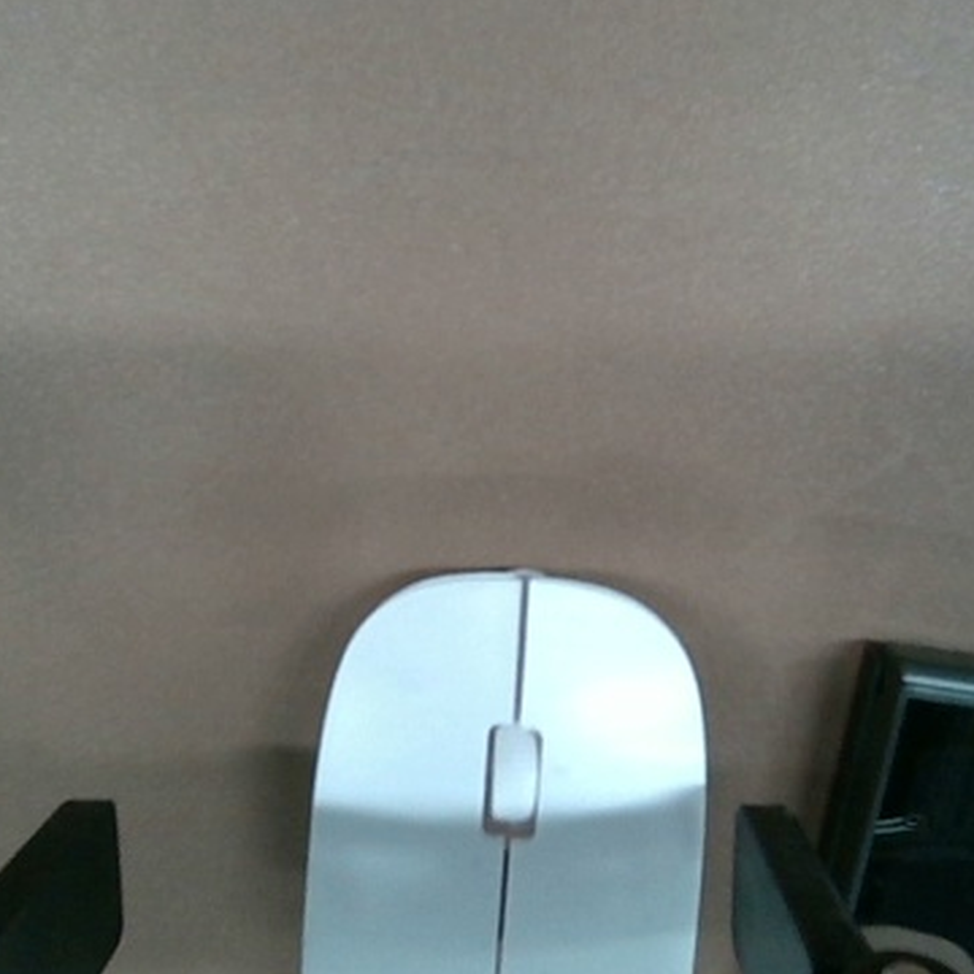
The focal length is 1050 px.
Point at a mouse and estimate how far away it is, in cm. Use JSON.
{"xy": [512, 756], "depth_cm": 14.7}
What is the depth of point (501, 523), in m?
0.162
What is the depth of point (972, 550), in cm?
16.0
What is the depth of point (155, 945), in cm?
17.4
